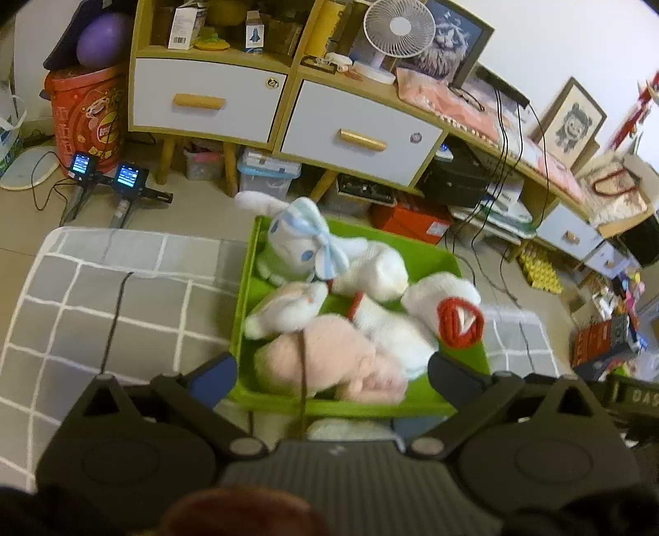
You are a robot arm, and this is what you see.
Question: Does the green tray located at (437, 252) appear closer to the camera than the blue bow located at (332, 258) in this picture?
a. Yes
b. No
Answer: b.

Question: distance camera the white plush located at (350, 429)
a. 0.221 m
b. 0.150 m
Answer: a.

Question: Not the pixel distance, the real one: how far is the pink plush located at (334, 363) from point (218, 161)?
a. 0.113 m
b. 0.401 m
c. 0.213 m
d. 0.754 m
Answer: d.

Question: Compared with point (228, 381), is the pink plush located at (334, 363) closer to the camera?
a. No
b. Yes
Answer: a.

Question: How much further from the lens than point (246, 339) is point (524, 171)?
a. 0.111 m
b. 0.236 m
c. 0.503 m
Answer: c.

